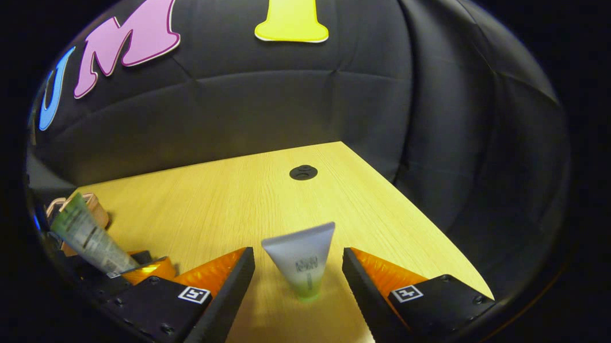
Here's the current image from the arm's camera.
What's the spatial distance between point (260, 158) and point (391, 234), in inches?
approx. 13.2 in

Give me the range from the camera to point (263, 92). (Unit: inches)
approx. 14.0 in

quick q: the small pale tube at (303, 264) under 2 in from the cam? (Y/N)
N

